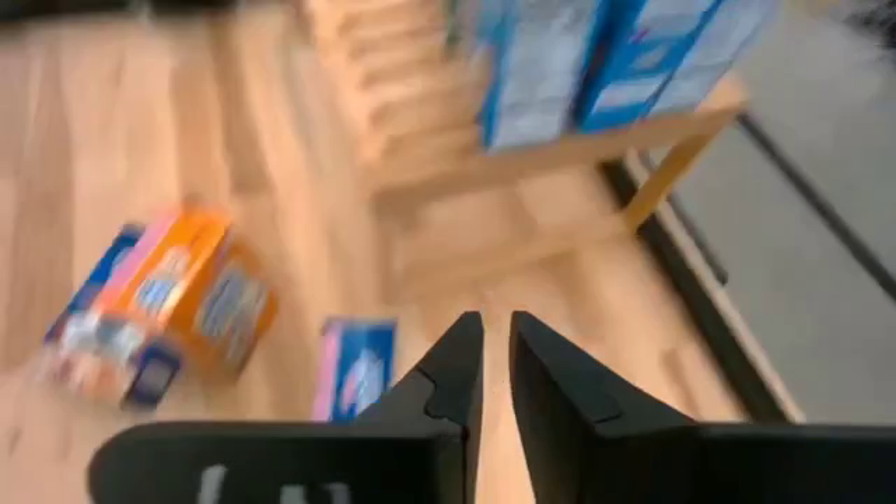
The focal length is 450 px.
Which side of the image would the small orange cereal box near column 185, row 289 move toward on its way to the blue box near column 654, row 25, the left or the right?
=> Right
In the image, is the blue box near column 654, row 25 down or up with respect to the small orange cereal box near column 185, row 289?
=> Up
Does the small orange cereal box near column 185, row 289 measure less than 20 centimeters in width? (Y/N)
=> Y
